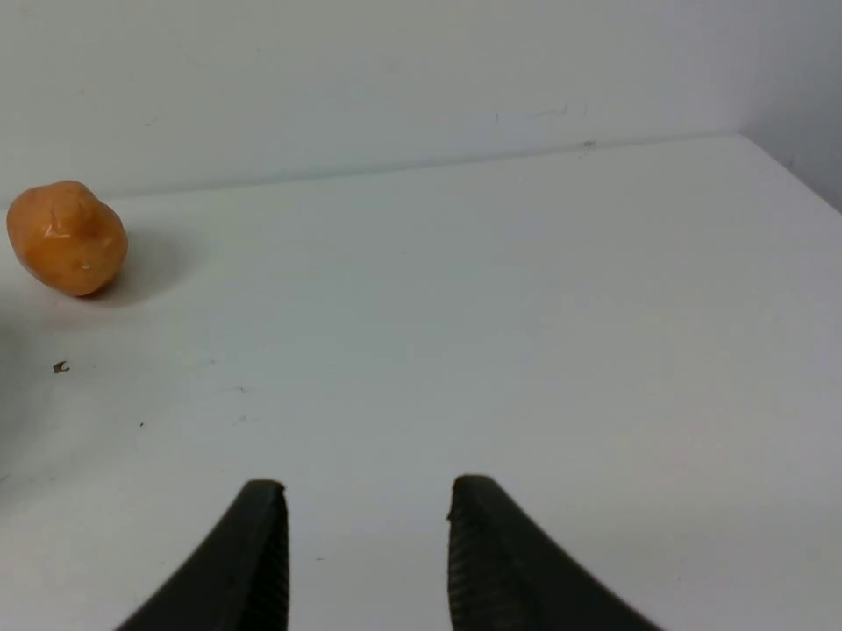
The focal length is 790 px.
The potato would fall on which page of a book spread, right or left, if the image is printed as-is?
left

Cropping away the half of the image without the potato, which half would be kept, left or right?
left

